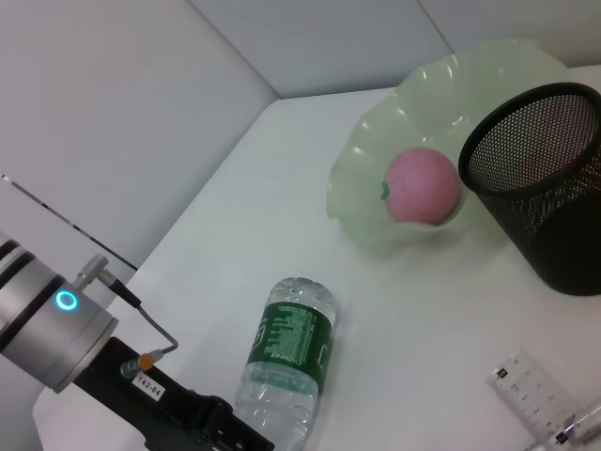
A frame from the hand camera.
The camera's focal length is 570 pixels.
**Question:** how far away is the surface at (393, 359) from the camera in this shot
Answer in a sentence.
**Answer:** The depth is 16.6 inches.

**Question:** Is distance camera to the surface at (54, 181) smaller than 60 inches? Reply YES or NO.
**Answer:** YES

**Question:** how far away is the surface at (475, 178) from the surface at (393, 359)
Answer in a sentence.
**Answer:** My estimate is 6.0 inches.

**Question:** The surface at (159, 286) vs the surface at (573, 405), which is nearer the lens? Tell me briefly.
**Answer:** Looks like the surface at (573, 405).

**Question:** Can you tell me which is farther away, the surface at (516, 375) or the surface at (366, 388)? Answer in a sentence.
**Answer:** The surface at (366, 388) sits farther back.

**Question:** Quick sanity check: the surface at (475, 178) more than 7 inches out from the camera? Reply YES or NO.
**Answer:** YES

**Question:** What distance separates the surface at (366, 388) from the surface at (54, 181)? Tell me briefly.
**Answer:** Roughly 23.5 inches in a straight line.

